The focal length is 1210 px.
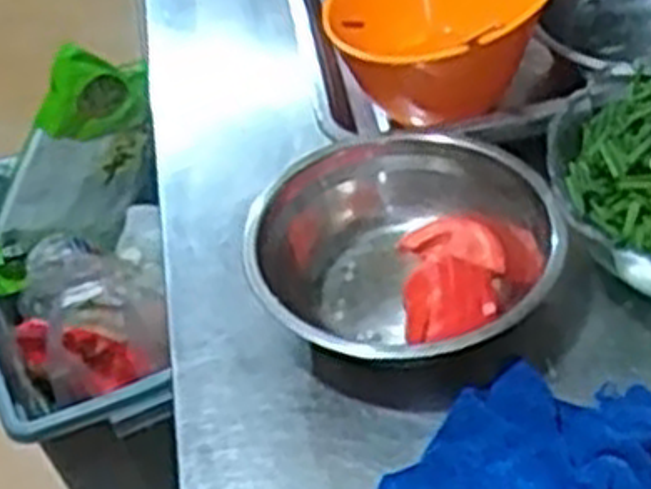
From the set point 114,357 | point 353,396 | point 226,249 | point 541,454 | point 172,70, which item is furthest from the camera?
point 114,357

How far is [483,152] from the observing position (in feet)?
2.32

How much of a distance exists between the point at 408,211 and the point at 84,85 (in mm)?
555

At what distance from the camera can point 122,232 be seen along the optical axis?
1.38 m

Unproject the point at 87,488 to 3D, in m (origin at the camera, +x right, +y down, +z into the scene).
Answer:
(-0.290, 0.298, 1.504)

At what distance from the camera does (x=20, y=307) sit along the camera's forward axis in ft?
4.30

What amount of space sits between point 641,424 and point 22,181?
810 mm

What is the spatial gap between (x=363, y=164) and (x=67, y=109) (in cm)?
55.3

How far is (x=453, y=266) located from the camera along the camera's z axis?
678 mm

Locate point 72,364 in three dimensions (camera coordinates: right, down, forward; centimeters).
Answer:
(-23.4, 11.2, 114.3)

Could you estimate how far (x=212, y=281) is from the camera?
731 millimetres

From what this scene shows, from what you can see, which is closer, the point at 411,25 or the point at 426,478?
the point at 426,478

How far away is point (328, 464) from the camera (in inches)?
24.57

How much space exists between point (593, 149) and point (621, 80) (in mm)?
54

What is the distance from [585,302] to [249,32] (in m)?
0.35

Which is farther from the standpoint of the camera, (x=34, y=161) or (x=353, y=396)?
(x=34, y=161)

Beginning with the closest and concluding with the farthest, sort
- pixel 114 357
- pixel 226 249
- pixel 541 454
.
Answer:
pixel 541 454 → pixel 226 249 → pixel 114 357

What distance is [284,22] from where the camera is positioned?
89.7cm

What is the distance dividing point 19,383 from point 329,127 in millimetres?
612

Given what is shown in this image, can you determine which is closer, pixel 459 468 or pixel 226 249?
pixel 459 468

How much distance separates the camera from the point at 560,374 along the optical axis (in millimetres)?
663

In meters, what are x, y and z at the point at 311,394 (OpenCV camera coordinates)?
(-0.008, 0.081, 0.660)

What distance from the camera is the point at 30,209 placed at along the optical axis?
4.214 ft
